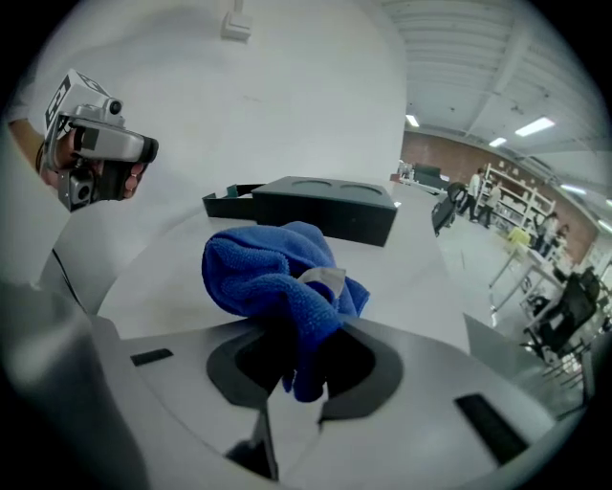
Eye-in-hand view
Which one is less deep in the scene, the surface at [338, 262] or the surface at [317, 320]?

The surface at [317, 320], it seems.

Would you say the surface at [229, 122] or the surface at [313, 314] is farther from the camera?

Looks like the surface at [229, 122].

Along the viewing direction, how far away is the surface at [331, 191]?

That's 23.3 centimeters.

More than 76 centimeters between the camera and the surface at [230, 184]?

nope

